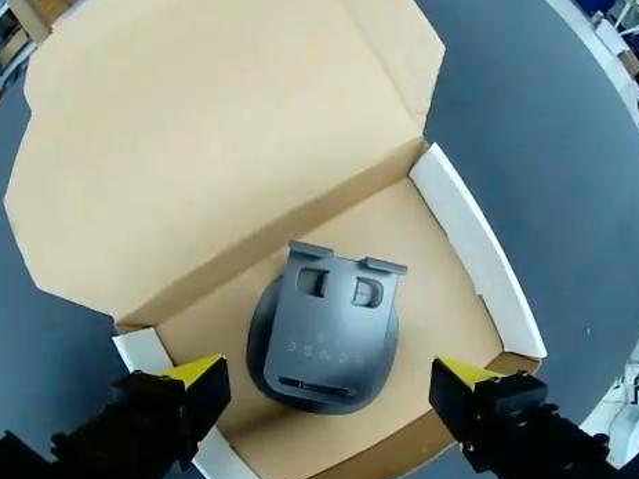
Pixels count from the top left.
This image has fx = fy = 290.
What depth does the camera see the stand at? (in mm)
approx. 139 mm
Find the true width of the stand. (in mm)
approx. 81 mm
